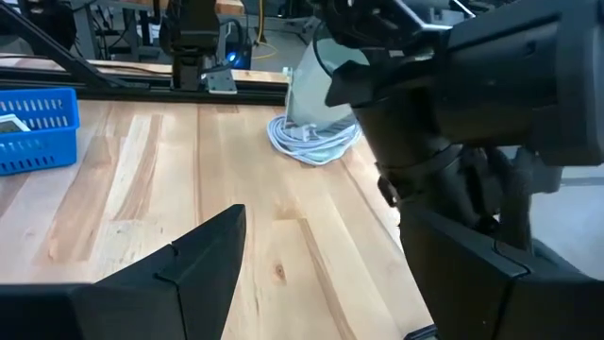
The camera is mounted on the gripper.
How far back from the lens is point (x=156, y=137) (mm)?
About 449 mm.
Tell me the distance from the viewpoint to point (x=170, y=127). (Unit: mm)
About 479 mm.
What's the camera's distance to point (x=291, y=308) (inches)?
About 10.8 in.
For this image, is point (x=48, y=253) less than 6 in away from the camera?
No.
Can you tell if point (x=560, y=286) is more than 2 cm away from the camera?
Yes.
